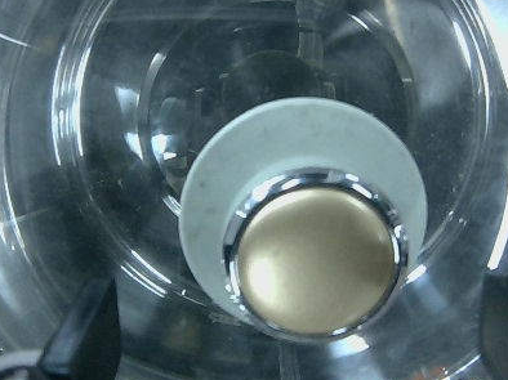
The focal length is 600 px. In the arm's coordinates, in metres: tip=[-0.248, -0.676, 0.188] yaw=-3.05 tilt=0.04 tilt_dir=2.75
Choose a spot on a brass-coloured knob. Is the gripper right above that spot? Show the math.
Brass-coloured knob: at (315, 260)
Going straight down, the gripper lands at: (297, 294)
Gap right in the picture ~ 0.002 m
Gap up in the picture ~ 0.016 m
Picture right, in the arm's axes = (cos(yaw), sin(yaw)) = (cos(-3.05), sin(-3.05)) = (-0.996, -0.091)
Picture up, in the arm's axes = (-sin(yaw), cos(yaw)) = (0.091, -0.996)
Move = gap right * picture right + gap up * picture up = 0.002 * (-0.996, -0.091) + 0.016 * (0.091, -0.996) = (-0.001, -0.016) m
Goal = tip + move = (-0.248, -0.676) + (-0.001, -0.016) = (-0.249, -0.692) m
Length of the move = sqrt((-0.001)**2 + (-0.016)**2) = 0.016 m
Lined up (within 0.02 m)? 0.016 < 0.02, so yes
